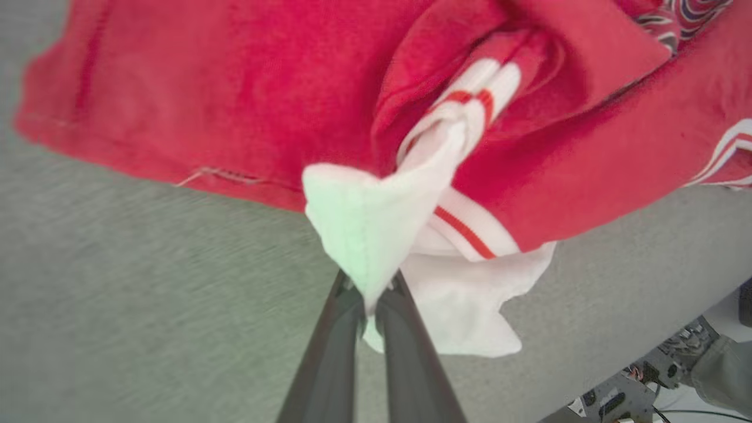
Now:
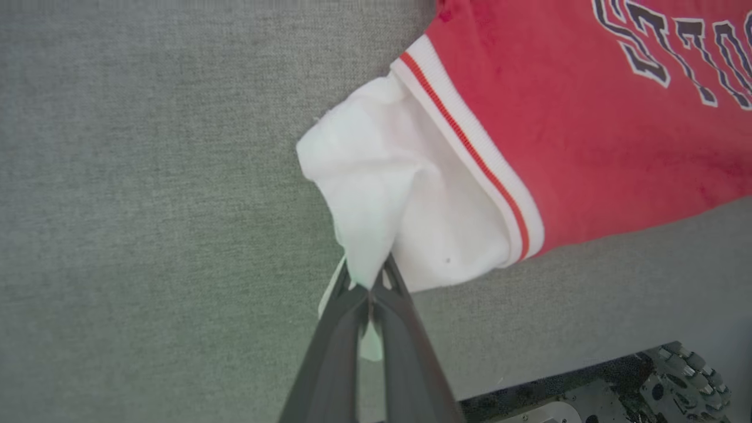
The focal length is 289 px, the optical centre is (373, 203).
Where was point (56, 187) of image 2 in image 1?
out of view
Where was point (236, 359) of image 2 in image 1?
out of view
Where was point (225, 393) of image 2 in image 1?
out of view
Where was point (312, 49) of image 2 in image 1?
[193, 304]
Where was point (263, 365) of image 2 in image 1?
out of view
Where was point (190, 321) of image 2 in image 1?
out of view
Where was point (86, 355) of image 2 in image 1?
out of view
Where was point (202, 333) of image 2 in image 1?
out of view
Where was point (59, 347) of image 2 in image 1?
out of view
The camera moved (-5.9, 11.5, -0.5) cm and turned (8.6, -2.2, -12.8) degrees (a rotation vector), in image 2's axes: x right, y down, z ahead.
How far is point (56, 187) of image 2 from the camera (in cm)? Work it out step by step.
Match in image 1: out of view, so can't triangulate
Estimated depth ≈ 11.6 cm
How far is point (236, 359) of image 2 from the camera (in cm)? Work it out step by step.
Match in image 1: out of view, so can't triangulate
Estimated depth ≈ 13.1 cm
